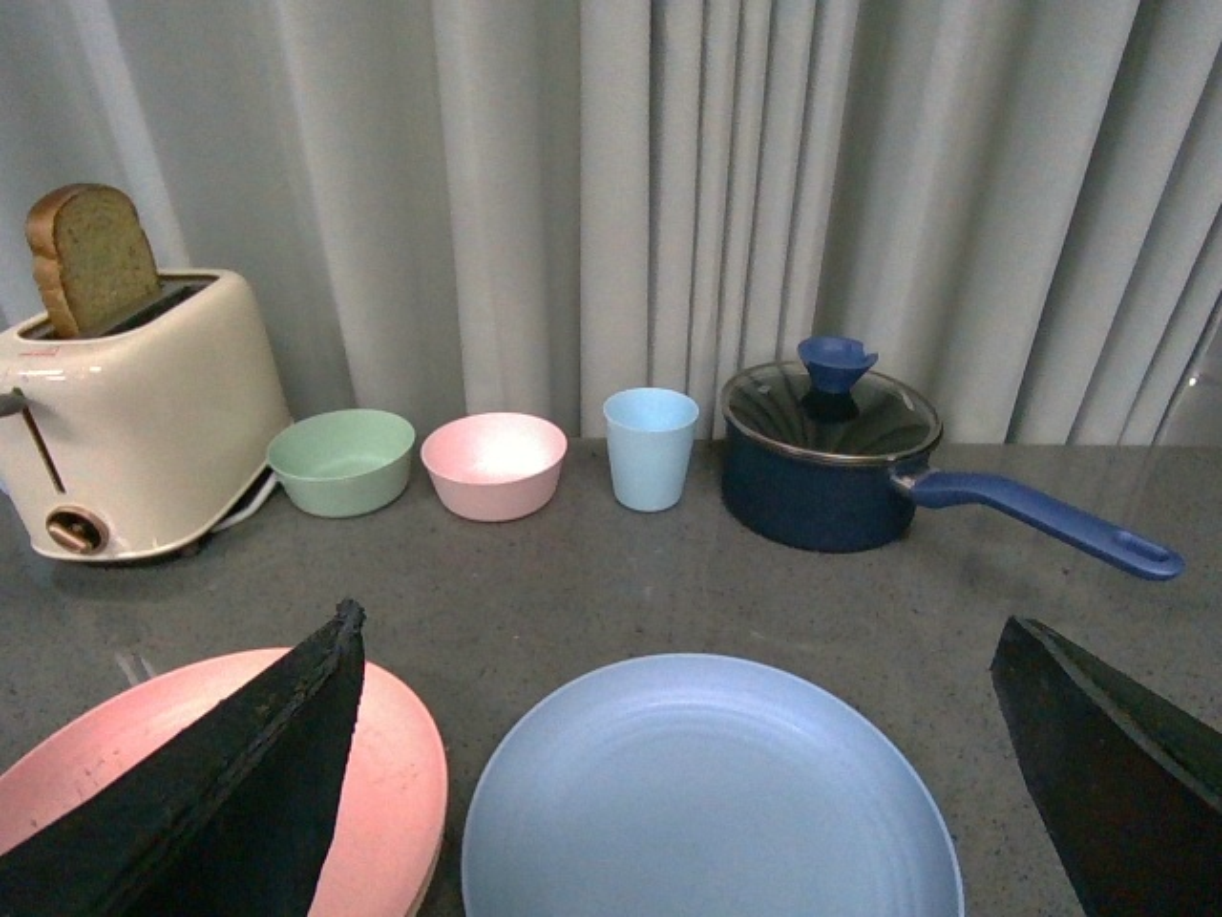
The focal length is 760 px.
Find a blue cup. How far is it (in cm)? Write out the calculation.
Location: (650, 447)
Edges: (651, 388), (651, 512)
Span in pixels = 512 - 388 = 124 px
Real span ≈ 10.4 cm
Depth = focal length * real span / span in pixels = 760 * 10.4 / 124 = 63.7 cm
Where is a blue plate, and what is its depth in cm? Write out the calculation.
Location: (713, 793)
Edges: (478, 785), (923, 785)
Span in pixels = 923 - 478 = 445 px
Real span ≈ 21.3 cm
Depth = focal length * real span / span in pixels = 760 * 21.3 / 445 = 36.4 cm
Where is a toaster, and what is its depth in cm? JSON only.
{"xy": [153, 409], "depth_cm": 50.7}
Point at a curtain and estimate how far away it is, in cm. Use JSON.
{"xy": [573, 191], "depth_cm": 63.8}
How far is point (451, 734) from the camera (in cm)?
42.9
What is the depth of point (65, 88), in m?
0.598
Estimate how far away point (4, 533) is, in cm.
58.5
